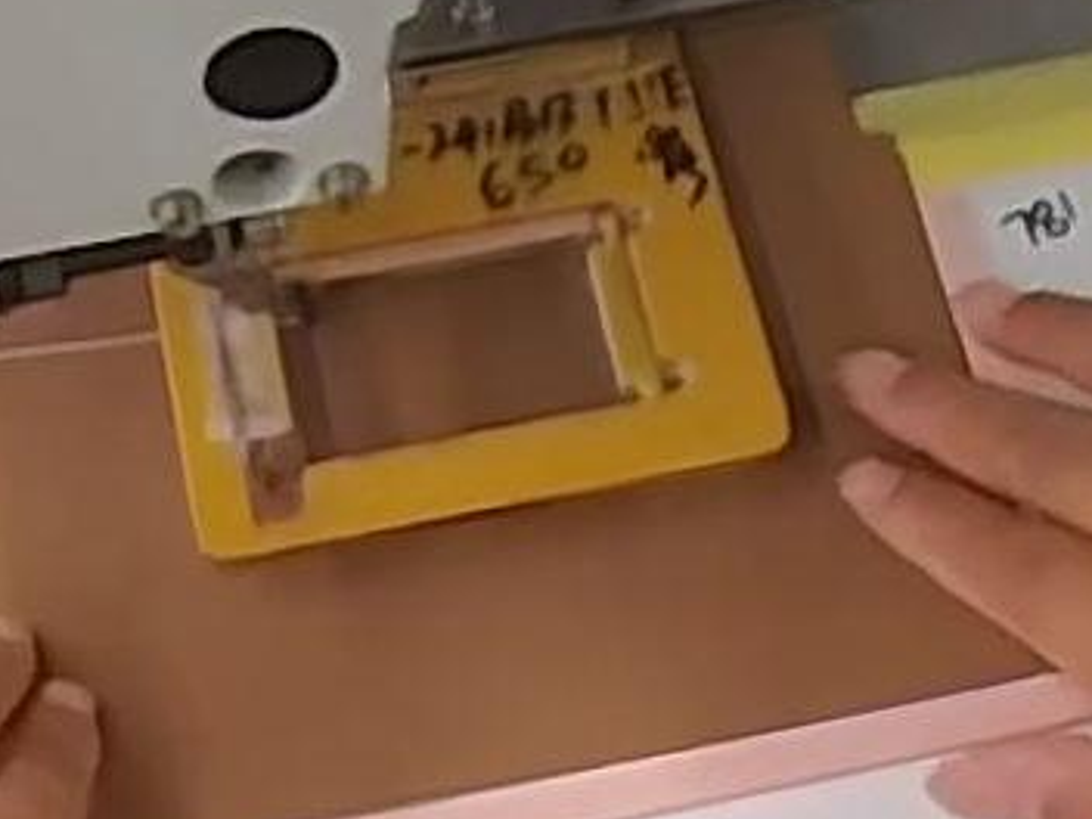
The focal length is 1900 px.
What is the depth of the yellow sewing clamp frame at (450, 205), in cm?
34.6
